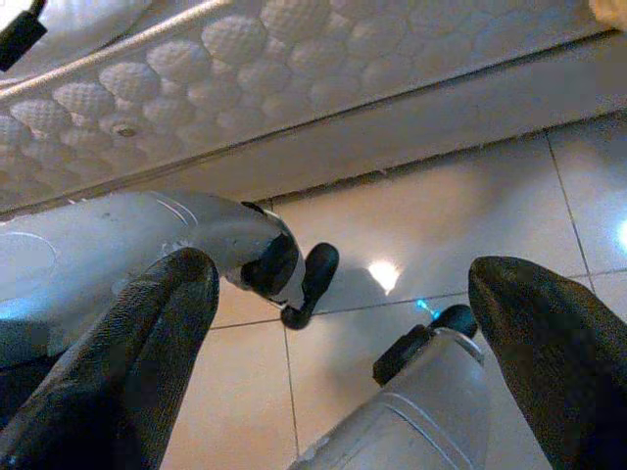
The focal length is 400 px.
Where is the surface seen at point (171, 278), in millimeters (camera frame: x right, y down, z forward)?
(-29, 10, 82)

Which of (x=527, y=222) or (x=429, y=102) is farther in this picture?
(x=527, y=222)

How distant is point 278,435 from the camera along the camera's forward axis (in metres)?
0.716

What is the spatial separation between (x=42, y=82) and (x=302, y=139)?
1.015 feet

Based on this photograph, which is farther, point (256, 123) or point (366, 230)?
point (366, 230)

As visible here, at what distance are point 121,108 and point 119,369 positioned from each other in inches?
18.64

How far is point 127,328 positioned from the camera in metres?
0.066

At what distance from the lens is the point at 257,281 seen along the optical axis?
42.3 centimetres

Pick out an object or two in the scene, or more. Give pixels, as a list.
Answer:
- tiled floor [459, 225]

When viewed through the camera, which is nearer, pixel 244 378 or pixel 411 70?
pixel 411 70

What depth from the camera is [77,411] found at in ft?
0.184

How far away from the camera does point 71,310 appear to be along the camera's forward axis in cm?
19.9

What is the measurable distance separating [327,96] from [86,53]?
0.833 feet

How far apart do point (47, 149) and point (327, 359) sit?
546 millimetres

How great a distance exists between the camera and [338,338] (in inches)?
28.21

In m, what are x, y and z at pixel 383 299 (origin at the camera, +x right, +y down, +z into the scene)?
(0.126, 0.117, 0.699)

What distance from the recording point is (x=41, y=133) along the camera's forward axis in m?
0.500

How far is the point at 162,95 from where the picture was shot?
446 millimetres
